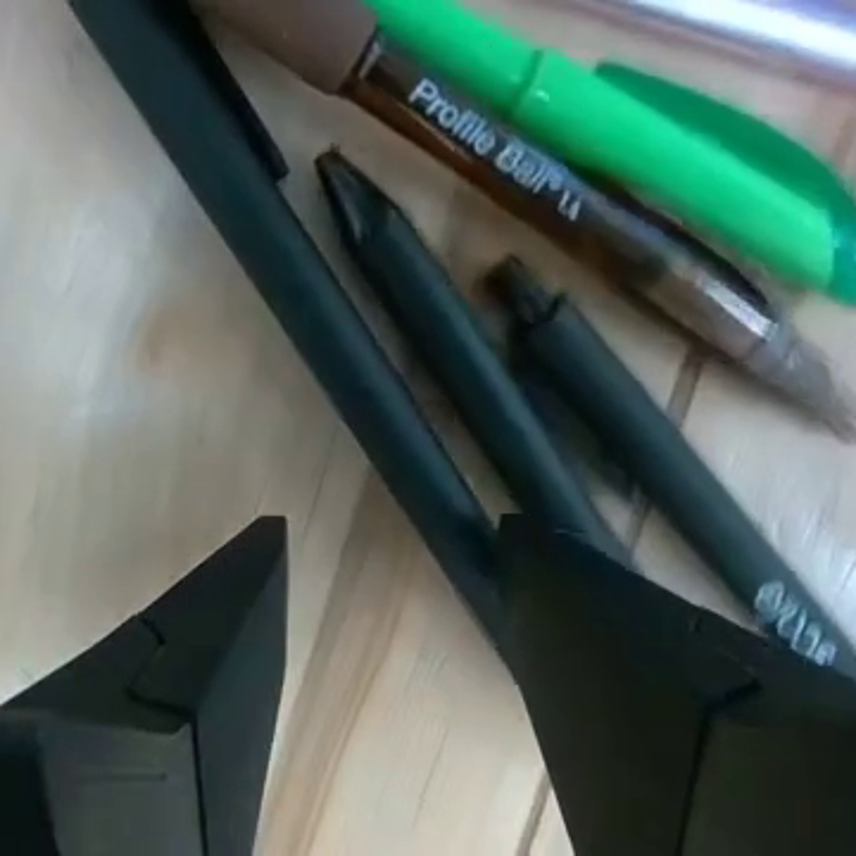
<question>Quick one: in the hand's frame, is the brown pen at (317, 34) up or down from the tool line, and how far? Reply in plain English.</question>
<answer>Go 68 millimetres up.</answer>
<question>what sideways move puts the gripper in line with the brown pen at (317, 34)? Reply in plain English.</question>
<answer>Around 13 millimetres to the left.</answer>
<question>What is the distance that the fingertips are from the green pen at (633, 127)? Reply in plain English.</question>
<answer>Roughly 67 millimetres.</answer>
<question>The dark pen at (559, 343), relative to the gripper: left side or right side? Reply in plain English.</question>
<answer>It's right for the dark pen at (559, 343).</answer>
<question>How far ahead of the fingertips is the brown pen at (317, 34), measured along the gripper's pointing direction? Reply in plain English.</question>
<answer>I'd say 13 millimetres.</answer>
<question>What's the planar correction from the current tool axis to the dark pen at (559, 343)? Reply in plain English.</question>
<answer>The gripper should go 21 millimetres to the right and 28 millimetres up.</answer>
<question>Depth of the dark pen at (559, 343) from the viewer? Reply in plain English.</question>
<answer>111 millimetres, roughly.</answer>
